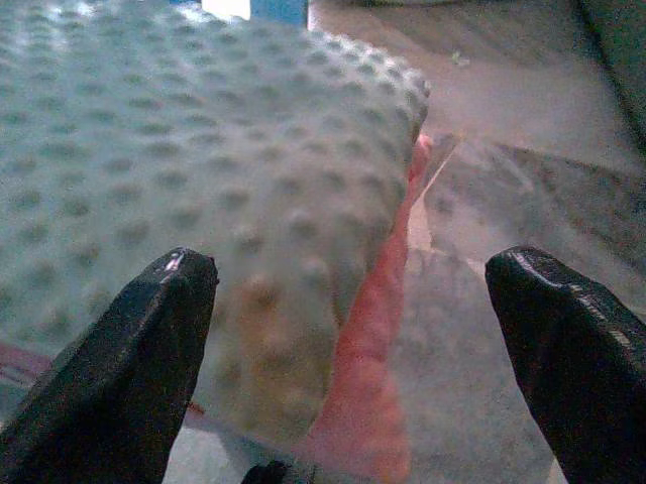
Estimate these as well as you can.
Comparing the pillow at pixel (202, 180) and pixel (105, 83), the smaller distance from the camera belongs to the pillow at pixel (202, 180).
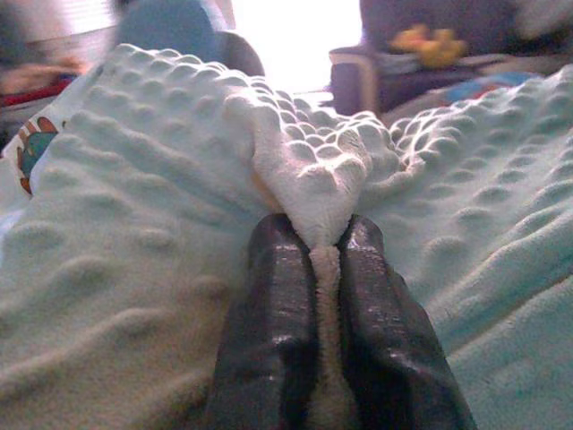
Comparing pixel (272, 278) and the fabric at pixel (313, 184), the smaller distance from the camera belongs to pixel (272, 278).
